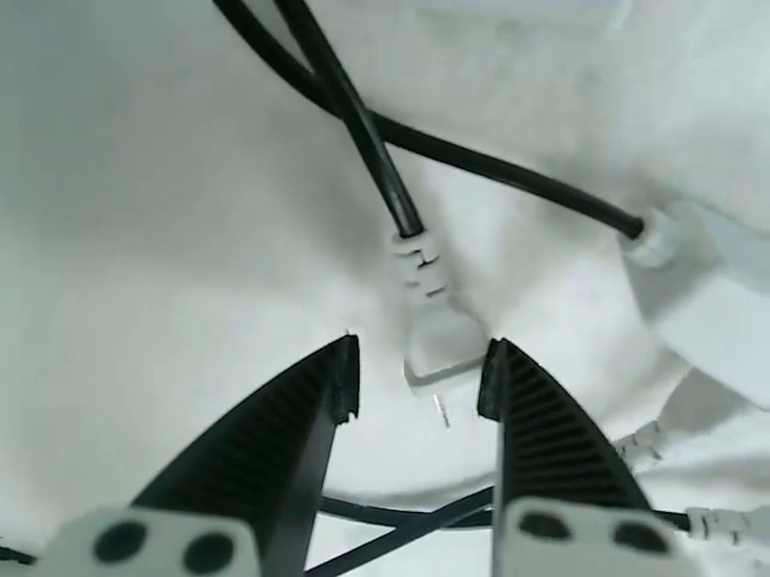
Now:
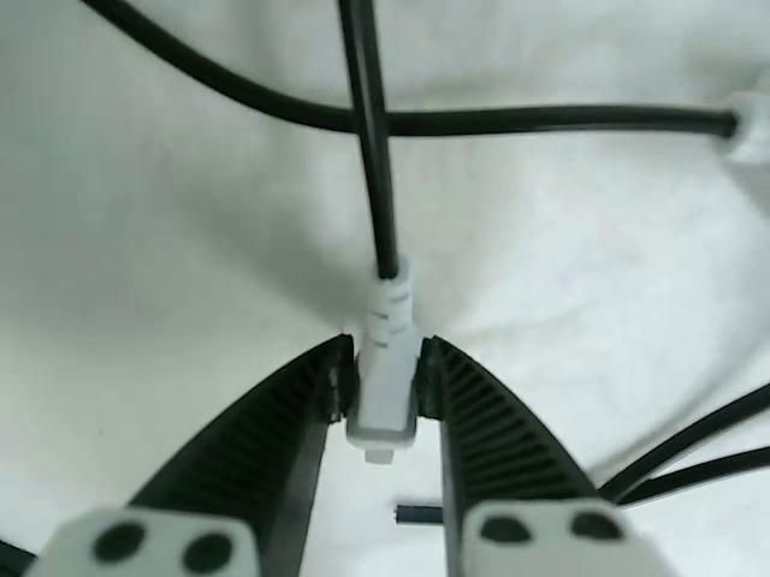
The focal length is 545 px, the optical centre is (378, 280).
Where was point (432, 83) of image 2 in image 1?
[426, 111]
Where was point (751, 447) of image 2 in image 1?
hidden
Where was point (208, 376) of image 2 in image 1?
[117, 300]
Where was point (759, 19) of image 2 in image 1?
[685, 160]
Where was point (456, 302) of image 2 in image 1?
[377, 304]
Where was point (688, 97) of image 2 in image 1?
[614, 200]
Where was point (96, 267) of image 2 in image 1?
[49, 156]
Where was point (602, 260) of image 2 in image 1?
[506, 308]
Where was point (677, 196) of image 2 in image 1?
[580, 275]
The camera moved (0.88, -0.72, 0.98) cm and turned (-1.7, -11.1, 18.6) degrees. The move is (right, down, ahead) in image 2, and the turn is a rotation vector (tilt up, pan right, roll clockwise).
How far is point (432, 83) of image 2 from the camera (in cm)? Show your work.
In image 1: (426, 111)
Lens distortion: small
With the camera's turn undone = (426, 111) rotated by (1.7, 11.1, -18.6) degrees = (472, 64)
Disparity in x = 472 − 432 = 40 px
Pixels from centre = 472 − 378 = 94 px
Depth = (focal length × move right − pixels from centre × move ahead) / disparity = (545 × 0.88 − 94 × 0.98) / 40 = (479.6 − 92.12) / 40 = 387.48 / 40 = 9.7 cm
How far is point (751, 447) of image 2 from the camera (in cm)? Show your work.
In image 1: hidden, so can't triangulate
Estimated depth ≈ 14.3 cm
